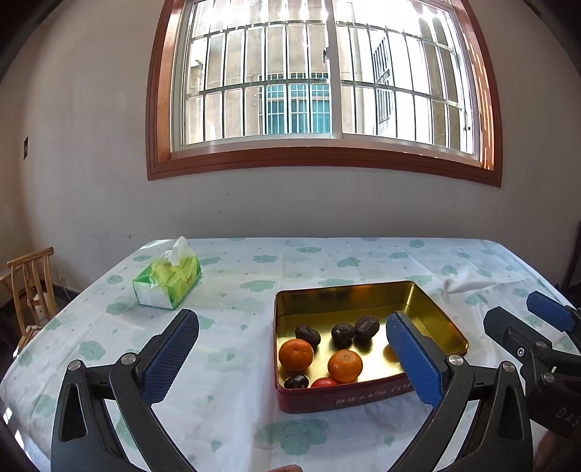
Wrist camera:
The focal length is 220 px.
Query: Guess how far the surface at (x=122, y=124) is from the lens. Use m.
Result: 0.67 metres.
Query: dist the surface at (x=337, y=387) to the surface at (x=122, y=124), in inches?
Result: 46 inches.
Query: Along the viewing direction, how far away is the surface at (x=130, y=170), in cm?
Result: 75 centimetres.
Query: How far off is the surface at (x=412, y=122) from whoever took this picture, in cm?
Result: 81 centimetres.
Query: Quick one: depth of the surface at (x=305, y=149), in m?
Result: 0.69 metres.
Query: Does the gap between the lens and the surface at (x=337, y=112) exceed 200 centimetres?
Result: Nope.
